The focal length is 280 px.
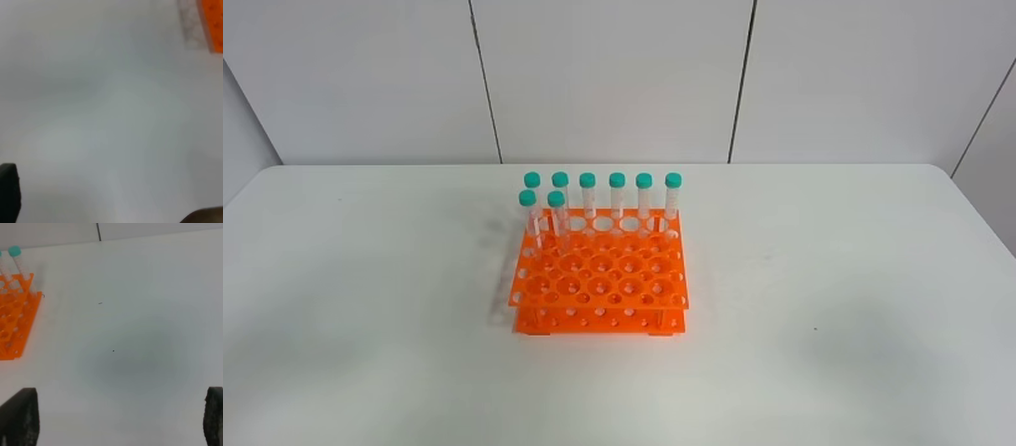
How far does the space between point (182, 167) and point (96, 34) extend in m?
0.231

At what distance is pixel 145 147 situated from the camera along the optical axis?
35.9 centimetres

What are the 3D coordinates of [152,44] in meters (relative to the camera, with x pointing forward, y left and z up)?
(0.426, -0.062, 0.101)

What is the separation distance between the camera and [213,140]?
14.36 inches

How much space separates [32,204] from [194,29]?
1.119 ft

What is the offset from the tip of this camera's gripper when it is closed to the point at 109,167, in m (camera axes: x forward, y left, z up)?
(0.223, 0.009, -0.039)

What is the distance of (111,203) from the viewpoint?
12.99 inches

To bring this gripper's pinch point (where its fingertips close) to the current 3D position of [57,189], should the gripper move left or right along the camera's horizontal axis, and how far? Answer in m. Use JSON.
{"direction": "left", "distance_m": 0.071}

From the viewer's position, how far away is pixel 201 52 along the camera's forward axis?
16.64 inches

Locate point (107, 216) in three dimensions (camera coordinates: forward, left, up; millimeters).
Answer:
(325, 4, -120)

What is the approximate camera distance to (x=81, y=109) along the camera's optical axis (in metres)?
0.378

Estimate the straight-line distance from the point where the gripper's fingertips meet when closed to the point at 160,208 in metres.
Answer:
0.226

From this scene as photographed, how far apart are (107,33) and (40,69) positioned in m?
0.115

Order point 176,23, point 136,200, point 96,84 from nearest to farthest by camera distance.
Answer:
point 136,200 → point 96,84 → point 176,23

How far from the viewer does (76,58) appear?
0.411 m

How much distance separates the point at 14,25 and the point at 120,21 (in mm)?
160

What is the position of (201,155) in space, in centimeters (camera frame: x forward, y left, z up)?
(35.6, -11.5, -5.6)

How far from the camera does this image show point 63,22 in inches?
17.20

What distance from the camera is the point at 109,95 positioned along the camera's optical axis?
15.28 inches

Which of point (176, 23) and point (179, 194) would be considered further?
point (176, 23)

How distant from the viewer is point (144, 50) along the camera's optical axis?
421 millimetres

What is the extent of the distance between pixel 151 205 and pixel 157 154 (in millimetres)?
62

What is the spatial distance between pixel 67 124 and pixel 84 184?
8.1 centimetres

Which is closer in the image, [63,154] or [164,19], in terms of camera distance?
[63,154]

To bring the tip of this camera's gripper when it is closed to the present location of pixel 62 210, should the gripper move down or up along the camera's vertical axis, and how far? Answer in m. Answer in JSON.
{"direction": "down", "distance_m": 0.083}

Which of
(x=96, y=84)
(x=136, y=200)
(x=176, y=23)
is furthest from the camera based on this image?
(x=176, y=23)

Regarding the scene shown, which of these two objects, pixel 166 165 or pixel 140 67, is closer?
pixel 166 165
